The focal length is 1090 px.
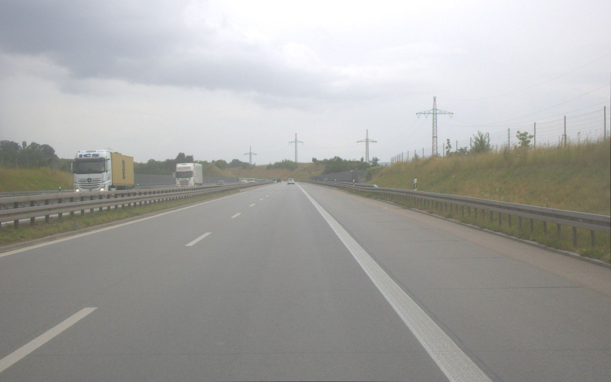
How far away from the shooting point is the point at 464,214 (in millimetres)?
38188

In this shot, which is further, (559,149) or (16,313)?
(559,149)

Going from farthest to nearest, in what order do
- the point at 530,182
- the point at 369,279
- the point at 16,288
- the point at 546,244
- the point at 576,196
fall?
the point at 530,182 → the point at 576,196 → the point at 546,244 → the point at 369,279 → the point at 16,288

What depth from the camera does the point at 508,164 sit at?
48.3 metres

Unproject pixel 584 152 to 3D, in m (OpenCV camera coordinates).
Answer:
(9.42, -1.15, 36.54)

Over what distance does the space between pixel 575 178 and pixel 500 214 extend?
3497mm

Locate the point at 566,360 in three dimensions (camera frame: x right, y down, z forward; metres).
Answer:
(2.20, 1.44, 9.13)

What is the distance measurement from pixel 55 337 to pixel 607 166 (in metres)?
24.6

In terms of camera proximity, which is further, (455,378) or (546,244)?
(546,244)

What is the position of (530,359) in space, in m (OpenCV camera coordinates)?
(1.92, 1.45, 9.22)

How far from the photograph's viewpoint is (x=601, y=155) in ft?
109

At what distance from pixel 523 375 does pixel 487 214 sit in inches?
1120

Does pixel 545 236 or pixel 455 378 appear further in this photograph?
pixel 545 236

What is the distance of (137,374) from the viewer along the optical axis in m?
8.60

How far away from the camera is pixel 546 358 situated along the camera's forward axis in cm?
922

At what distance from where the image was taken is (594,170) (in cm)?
3284

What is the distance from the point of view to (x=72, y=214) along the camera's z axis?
37750 millimetres

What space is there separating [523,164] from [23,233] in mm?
23044

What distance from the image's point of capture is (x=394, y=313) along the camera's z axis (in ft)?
40.4

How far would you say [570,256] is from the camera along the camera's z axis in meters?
21.7

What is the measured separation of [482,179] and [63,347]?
1590 inches

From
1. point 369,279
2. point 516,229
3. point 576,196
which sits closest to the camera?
point 369,279

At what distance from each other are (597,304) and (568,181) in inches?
825
